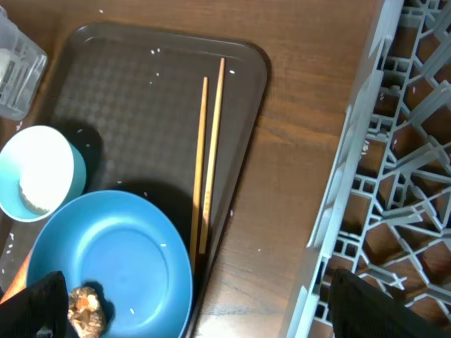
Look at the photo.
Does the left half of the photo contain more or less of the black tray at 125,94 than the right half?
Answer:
More
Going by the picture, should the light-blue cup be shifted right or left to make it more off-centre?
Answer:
Left
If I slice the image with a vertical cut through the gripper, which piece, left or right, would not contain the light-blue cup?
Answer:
Right
